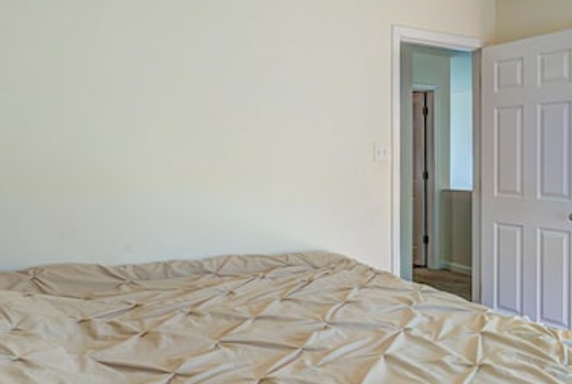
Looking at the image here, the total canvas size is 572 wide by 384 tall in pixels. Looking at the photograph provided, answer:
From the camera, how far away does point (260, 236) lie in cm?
267

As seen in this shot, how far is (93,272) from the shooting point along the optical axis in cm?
214

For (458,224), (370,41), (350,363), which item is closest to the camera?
(350,363)

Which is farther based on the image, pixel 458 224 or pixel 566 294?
pixel 458 224

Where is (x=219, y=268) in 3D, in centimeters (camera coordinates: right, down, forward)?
(-30, 35, 234)

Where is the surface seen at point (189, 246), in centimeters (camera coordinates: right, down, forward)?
(-47, 26, 252)

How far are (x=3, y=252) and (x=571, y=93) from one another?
3.04m

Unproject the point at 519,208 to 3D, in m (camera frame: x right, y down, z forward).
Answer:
(1.53, 0.10, 3.13)

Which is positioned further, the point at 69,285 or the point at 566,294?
the point at 566,294

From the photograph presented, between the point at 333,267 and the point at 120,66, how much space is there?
1384 millimetres

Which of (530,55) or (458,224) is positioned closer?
(530,55)

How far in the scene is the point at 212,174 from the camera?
2.54m

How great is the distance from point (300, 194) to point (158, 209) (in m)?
0.77

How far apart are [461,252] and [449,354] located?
15.2ft

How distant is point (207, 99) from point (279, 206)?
0.68 metres

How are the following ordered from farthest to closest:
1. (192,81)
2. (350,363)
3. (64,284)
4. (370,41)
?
1. (370,41)
2. (192,81)
3. (64,284)
4. (350,363)

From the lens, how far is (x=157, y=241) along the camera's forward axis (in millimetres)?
2449

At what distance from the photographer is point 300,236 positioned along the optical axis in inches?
109

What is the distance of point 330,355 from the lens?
1334 millimetres

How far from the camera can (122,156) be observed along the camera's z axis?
236 cm

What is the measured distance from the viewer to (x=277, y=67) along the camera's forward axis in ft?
8.75

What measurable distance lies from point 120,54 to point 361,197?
5.05 feet

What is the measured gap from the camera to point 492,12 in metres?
3.40
